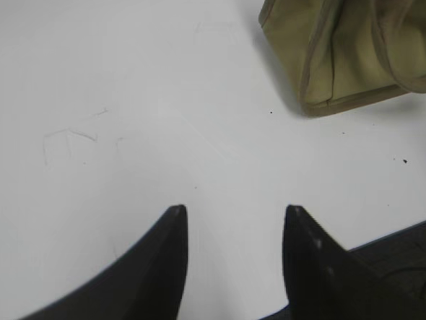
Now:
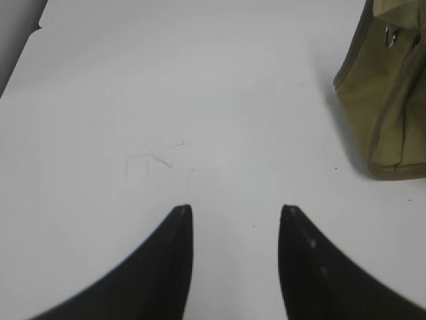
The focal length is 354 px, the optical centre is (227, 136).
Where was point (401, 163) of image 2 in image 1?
[333, 98]
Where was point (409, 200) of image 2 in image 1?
[343, 133]
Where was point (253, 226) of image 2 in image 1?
[195, 187]
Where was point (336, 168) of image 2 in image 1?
[271, 112]
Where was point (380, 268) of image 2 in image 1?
[322, 205]
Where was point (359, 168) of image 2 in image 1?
[294, 108]
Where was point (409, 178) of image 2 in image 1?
[341, 111]
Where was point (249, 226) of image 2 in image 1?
[191, 188]
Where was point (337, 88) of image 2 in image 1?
[263, 26]
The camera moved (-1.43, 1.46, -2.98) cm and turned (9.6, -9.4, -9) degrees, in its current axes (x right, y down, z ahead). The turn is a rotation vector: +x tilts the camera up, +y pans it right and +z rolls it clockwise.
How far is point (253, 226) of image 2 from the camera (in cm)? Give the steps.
In image 1: (195, 187)
Lens distortion: small
With the camera's turn undone = (195, 187) rotated by (-9.6, 9.4, 9) degrees = (240, 248)
Parallax in y = 248 − 226 = 22 px
Pixels from centre = 248 − 136 = 112 px
Depth = (focal length × move down − pixels from centre × move ahead) ÷ parallax = (354 × 1.46 − 112 × (-2.98)) ÷ 22 = (516.84 − (-333.76)) ÷ 22 = 850.6 ÷ 22 = 38.7 cm
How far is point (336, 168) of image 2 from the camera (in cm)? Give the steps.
In image 1: (271, 112)
Lens distortion: small
With the camera's turn undone = (271, 112) rotated by (-9.6, 9.4, 9) degrees = (331, 184)
Parallax in y = 184 − 168 = 16 px
Pixels from centre = 184 − 136 = 48 px
Depth = (focal length × move down − pixels from centre × move ahead) ÷ parallax = (354 × 1.46 − 48 × (-2.98)) ÷ 16 = (516.84 − (-143.04)) ÷ 16 = 659.88 ÷ 16 = 41.2 cm
